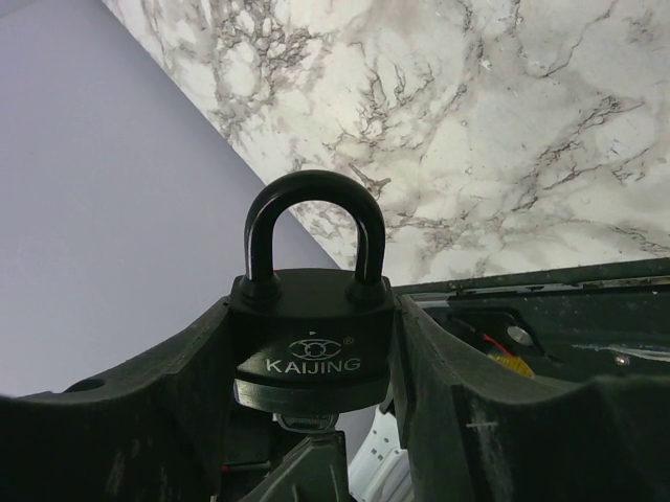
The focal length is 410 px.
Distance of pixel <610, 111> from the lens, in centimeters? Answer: 23.1 cm.
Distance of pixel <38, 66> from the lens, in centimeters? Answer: 64.8 cm.
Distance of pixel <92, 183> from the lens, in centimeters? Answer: 65.4 cm.
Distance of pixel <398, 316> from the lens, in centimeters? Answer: 12.9 cm.
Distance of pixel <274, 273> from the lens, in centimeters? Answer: 13.7 cm.
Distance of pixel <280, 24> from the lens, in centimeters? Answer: 37.9 cm.
